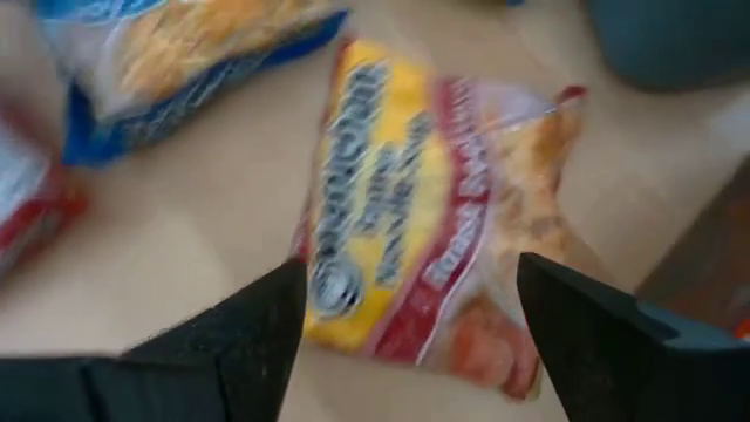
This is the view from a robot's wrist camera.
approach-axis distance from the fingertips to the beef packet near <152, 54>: 0.070 m
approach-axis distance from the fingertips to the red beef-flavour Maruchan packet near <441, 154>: 0.045 m
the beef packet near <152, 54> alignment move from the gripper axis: 0.101 m to the left, then 0.062 m up
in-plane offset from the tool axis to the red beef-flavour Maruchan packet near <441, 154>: 0.014 m to the right, then 0.026 m up
